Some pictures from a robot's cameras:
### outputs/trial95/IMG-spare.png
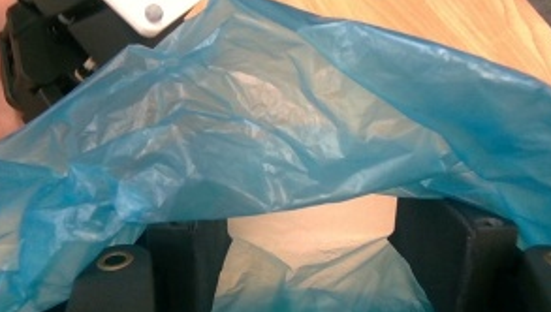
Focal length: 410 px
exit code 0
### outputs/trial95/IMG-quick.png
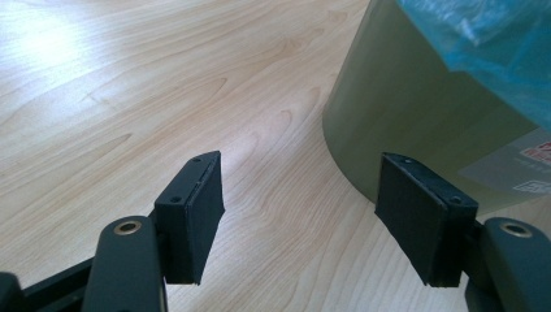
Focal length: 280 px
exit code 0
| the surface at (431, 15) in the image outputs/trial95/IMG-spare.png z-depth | 365 mm |
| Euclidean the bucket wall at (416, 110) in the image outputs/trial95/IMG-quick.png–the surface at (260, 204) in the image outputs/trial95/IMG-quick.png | 115 mm |
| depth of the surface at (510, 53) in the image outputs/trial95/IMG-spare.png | 350 mm |
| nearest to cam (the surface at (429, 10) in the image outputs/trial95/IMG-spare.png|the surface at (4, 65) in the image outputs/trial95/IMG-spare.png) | The surface at (4, 65) in the image outputs/trial95/IMG-spare.png |
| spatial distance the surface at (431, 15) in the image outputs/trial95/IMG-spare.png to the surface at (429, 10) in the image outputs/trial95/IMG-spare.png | 6 mm |
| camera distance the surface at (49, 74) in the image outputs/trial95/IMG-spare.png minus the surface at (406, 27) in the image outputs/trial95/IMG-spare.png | -205 mm |
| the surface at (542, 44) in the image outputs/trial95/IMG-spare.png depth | 354 mm |
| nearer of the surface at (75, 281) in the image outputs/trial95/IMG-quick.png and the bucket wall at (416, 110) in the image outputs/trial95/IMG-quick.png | The surface at (75, 281) in the image outputs/trial95/IMG-quick.png |
